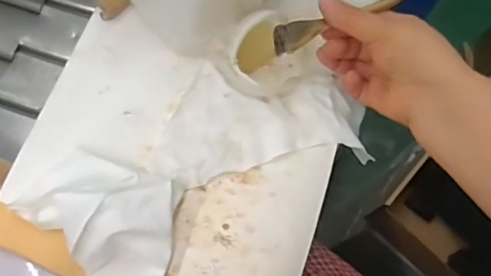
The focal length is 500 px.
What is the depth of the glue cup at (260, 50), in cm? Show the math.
Opposite edges: (268, 9), (268, 98)
Actual span ≈ 7.8 cm
Apparent span = 98 - 9 = 89 px
Distance from the camera = focal length * actual span / apparent span = 500 * 7.8 / 89 = 43.8 cm
